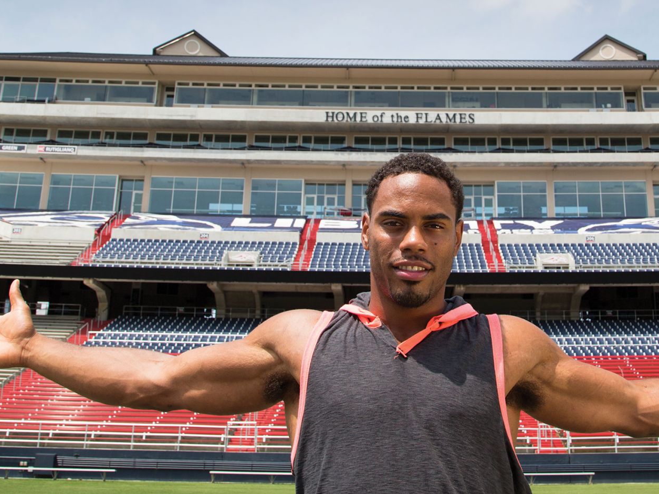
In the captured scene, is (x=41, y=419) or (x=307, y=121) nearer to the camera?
(x=41, y=419)

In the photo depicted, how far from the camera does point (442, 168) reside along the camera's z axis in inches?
91.8

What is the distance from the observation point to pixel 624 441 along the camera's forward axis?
18022 mm

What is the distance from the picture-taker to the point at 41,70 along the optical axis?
4165 centimetres

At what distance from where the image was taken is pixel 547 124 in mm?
37136

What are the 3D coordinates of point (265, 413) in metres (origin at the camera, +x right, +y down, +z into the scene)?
(-2.00, 5.49, 21.97)

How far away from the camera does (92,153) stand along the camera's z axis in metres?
39.0

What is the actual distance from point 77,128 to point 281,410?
2637cm

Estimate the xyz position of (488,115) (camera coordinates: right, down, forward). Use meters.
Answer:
(9.34, -7.70, 37.52)

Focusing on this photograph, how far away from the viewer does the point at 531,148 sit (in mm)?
37945

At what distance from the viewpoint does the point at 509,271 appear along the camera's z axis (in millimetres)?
28855

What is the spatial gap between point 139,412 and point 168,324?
8.04 meters

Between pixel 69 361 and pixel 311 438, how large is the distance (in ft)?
3.33

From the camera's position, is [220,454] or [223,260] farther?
[223,260]

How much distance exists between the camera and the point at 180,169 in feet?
131

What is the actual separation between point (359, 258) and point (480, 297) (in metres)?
6.64

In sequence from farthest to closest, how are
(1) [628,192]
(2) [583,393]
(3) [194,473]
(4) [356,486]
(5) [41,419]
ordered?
(1) [628,192]
(5) [41,419]
(3) [194,473]
(2) [583,393]
(4) [356,486]

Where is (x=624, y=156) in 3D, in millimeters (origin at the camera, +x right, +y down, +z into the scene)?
(16920, -5225, 35791)

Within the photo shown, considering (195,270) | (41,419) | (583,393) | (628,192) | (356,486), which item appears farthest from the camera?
(628,192)

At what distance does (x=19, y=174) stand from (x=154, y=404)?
41546 mm

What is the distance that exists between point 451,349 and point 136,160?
1536 inches

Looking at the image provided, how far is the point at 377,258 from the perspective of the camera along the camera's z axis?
2222 mm

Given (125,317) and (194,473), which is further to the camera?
(125,317)
